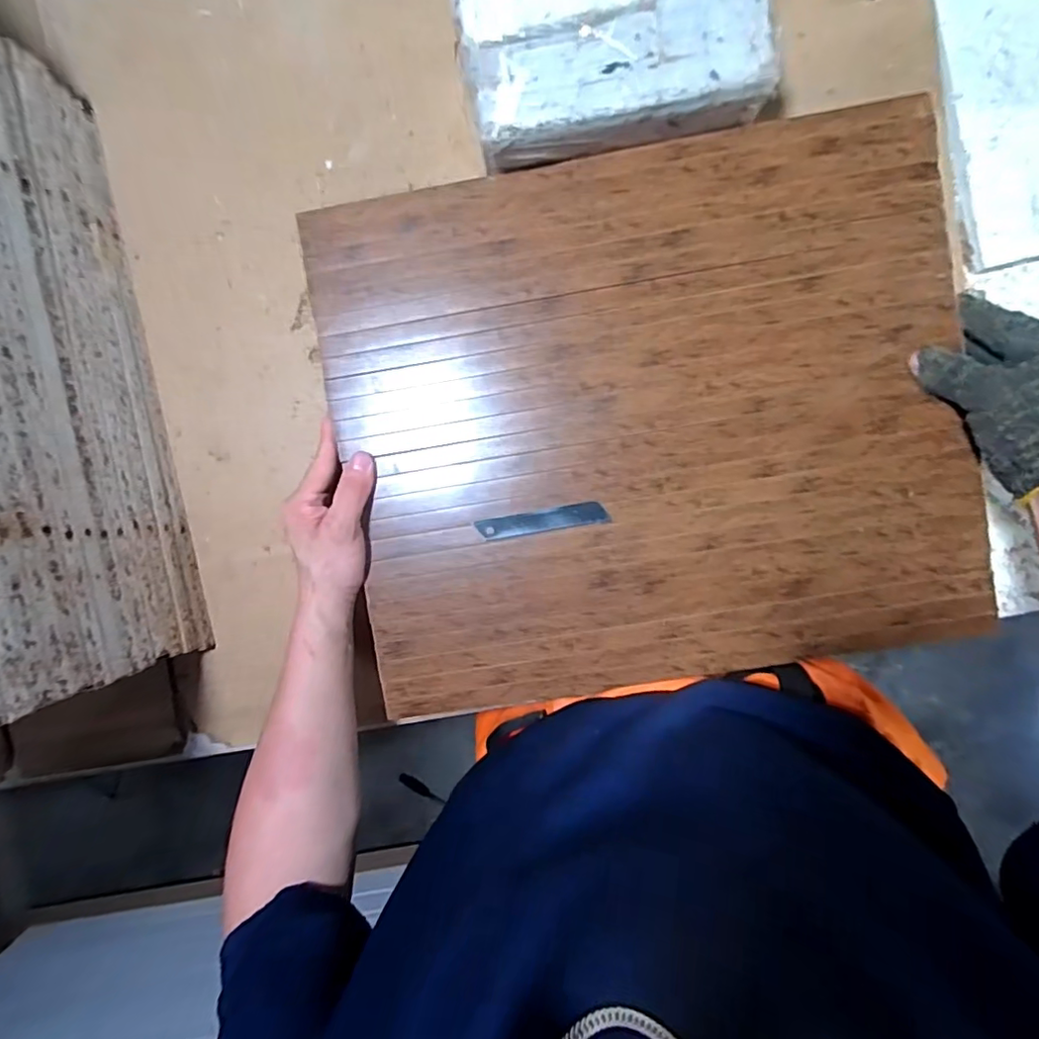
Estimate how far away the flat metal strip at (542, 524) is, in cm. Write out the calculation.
Edges: (478, 532), (606, 510)
Physical size ≈ 9.9 cm
Size in the image = √((606 − 478)² + (532 − 510)²) = 130 px
Focal length ≈ 550 px
Depth = focal length × physical size ÷ size in the image = 550 × 9.9 ÷ 130 = 41.9 cm
